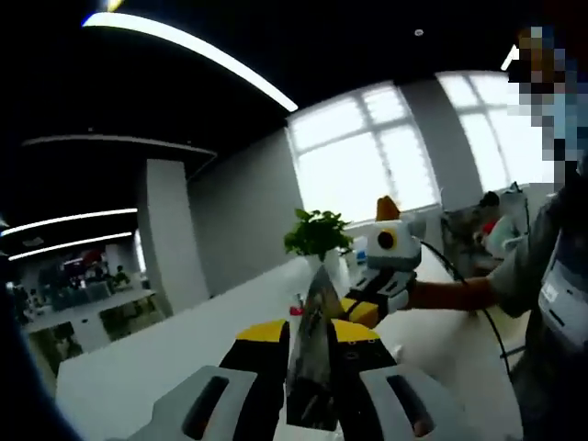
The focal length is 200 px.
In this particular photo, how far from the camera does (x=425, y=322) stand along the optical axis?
0.349m

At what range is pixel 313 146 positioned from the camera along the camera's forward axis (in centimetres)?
250.1

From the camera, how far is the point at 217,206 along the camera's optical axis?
334.7 centimetres

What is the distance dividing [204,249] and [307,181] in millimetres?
2560

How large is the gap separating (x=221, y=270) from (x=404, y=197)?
3.310 metres

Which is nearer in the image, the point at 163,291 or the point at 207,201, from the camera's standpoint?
the point at 163,291

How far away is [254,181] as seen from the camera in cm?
292.8

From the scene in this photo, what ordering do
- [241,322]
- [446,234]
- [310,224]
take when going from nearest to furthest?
[241,322], [310,224], [446,234]

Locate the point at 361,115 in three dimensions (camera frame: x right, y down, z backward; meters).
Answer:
(0.774, -1.566, -2.163)

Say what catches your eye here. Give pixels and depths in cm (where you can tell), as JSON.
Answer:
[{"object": "white table", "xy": [185, 349], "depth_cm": 44.4}, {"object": "person", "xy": [527, 268]}, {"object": "thin silvery sachet", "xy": [312, 354]}, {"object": "potted green plant", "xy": [317, 234], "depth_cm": 98.5}]

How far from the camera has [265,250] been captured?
2.959 meters

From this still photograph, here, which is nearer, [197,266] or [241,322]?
[241,322]

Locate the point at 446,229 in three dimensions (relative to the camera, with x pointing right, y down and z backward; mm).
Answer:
(1640, -46, -1799)

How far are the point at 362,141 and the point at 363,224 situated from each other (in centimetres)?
108.2

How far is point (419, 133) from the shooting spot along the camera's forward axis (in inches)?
74.48

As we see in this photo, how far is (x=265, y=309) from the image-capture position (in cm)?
73.5

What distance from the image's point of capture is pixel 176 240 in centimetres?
239.6

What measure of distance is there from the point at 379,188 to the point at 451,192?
946 millimetres
